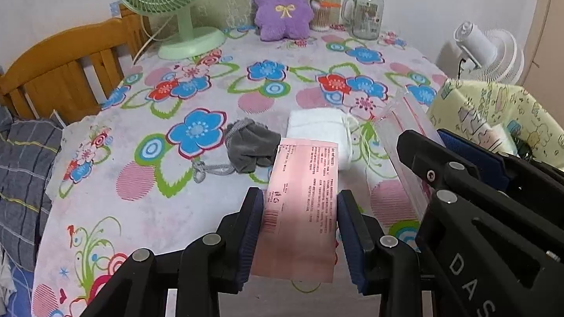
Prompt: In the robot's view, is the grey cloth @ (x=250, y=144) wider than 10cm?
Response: no

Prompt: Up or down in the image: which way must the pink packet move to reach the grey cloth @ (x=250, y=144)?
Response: up

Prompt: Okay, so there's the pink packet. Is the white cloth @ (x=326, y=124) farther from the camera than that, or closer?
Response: farther

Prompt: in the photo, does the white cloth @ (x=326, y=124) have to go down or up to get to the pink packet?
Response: down

